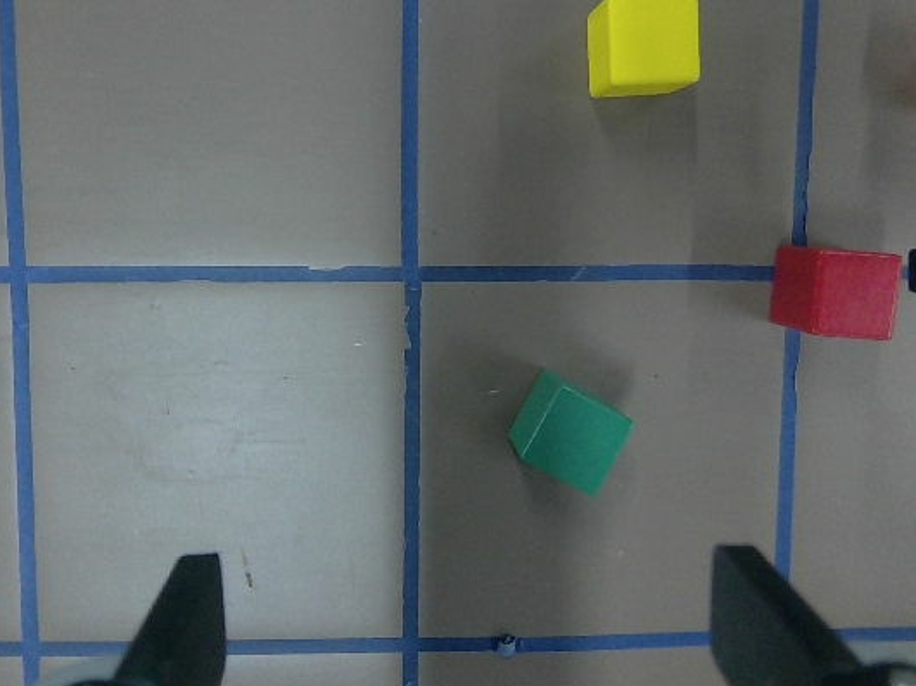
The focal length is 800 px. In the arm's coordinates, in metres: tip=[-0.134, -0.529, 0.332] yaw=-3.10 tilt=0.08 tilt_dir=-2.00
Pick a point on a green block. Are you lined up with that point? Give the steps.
Green block: at (569, 432)
Going straight down, the gripper lands at: (403, 351)
Error right in the picture ≈ 0.090 m
Error up in the picture ≈ -0.043 m
Picture right, in the arm's axes = (cos(yaw), sin(yaw)) = (cos(-3.10), sin(-3.10)) = (-0.999, -0.042)
Picture up, in the arm's axes = (-sin(yaw), cos(yaw)) = (0.042, -0.999)
Move = error right * picture right + error up * picture up = 0.090 * (-0.999, -0.042) + (-0.043) * (0.042, -0.999) = (-0.092, 0.039) m
Goal = tip + move = (-0.134, -0.529) + (-0.092, 0.039) = (-0.226, -0.490) m
Distance to move = sqrt((-0.092)^2 + 0.039^2) = 0.100 m
Lined up (within 0.02 m)? 0.100 >= 0.02, so no
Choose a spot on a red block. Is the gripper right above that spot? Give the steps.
Red block: at (830, 292)
Going straight down, the gripper lands at: (403, 351)
Error right in the picture ≈ 0.240 m
Error up in the picture ≈ 0.033 m
Picture right, in the arm's axes = (cos(yaw), sin(yaw)) = (cos(-3.10), sin(-3.10)) = (-0.999, -0.042)
Picture up, in the arm's axes = (-sin(yaw), cos(yaw)) = (0.042, -0.999)
Move = error right * picture right + error up * picture up = 0.240 * (-0.999, -0.042) + 0.033 * (0.042, -0.999) = (-0.238, -0.043) m
Goal = tip + move = (-0.134, -0.529) + (-0.238, -0.043) = (-0.372, -0.572) m
Distance to move = sqrt((-0.238)^2 + (-0.043)^2) = 0.242 m
Lined up (within 0.02 m)? 0.242 >= 0.02, so no
